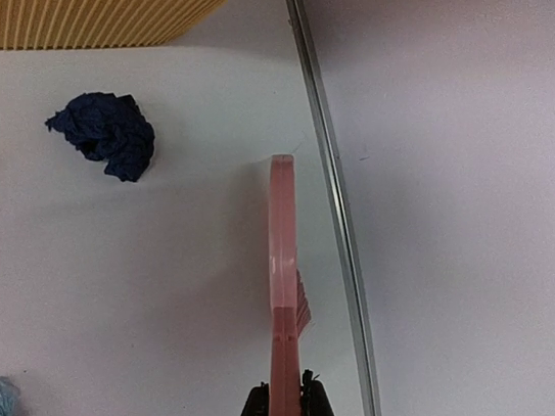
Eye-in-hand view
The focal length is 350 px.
1. At what distance from the camera does the surface at (438, 68) appear? Roughly is fine. Write numbers in words.
twenty-three centimetres
2. Which one is farther, camera-wise: the surface at (415, 385) or the surface at (530, 284)?
the surface at (415, 385)
3. For this photo, is the surface at (320, 36) or the surface at (469, 30) closer to the camera?
the surface at (469, 30)
4. Depth reading at the surface at (360, 196)? Roughly is fine. Write numbers in words.
thirty centimetres
5. I want to know how far the surface at (344, 222) is from the camera. Roughly is fine. Write numbers in words.
twenty-nine centimetres
